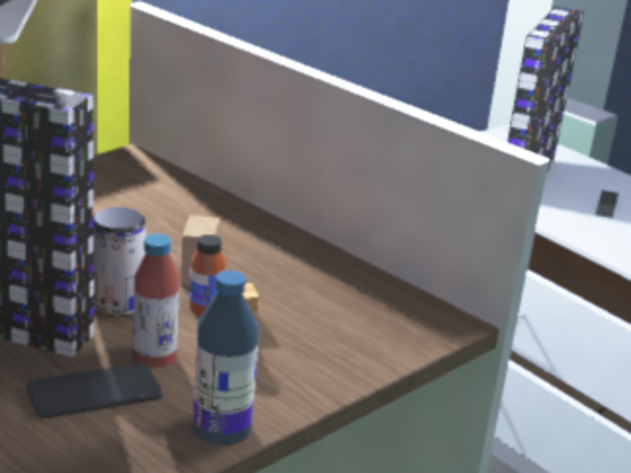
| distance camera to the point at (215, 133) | 1.84 m. |
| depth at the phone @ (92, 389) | 1.34 m. |
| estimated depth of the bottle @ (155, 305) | 1.37 m. |
